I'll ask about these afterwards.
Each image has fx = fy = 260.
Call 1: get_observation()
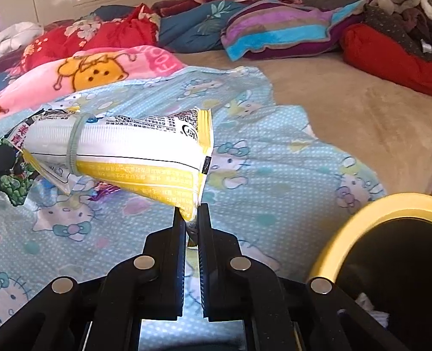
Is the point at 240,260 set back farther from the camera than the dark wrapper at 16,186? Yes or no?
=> no
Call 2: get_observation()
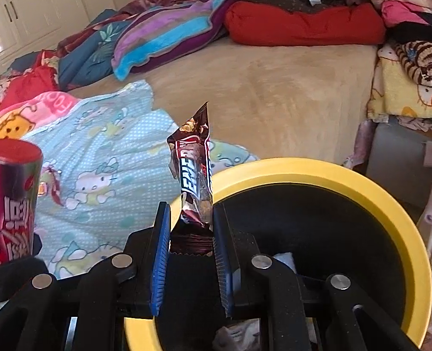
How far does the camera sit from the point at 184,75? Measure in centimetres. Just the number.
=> 68.5
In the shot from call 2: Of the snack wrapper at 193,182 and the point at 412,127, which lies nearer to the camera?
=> snack wrapper at 193,182
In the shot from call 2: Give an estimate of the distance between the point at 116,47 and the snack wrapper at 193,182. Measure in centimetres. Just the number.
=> 83.6
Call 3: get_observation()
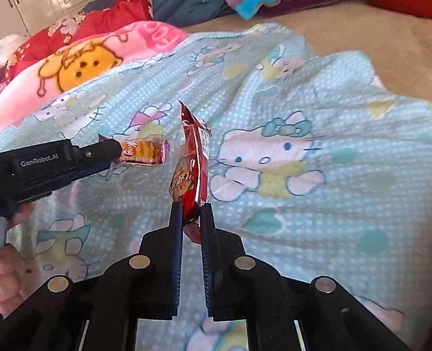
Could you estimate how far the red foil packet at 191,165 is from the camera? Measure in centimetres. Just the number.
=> 14.4
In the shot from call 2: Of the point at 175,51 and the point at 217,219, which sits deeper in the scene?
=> point at 175,51
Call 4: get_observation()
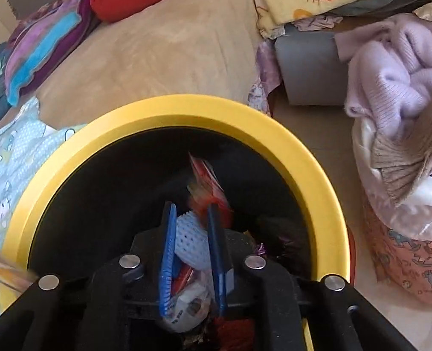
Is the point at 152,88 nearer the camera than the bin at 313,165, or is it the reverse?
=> bin at 313,165
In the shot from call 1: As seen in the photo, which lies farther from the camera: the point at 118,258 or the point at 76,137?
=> point at 118,258
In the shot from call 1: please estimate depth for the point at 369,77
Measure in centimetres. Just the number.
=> 64.8
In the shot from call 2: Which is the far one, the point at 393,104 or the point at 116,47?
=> point at 116,47
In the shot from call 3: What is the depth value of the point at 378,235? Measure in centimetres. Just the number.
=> 14.7
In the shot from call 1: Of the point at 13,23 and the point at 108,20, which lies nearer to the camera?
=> point at 108,20
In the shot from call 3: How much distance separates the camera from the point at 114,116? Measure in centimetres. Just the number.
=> 32.7
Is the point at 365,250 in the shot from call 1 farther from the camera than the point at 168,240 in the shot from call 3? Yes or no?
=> yes
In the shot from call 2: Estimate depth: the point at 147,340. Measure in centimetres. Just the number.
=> 17.2
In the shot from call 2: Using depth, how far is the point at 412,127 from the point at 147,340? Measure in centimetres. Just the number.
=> 77.5
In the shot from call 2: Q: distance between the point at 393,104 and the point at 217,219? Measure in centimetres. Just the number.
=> 69.0
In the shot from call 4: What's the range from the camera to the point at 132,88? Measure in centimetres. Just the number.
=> 37.3
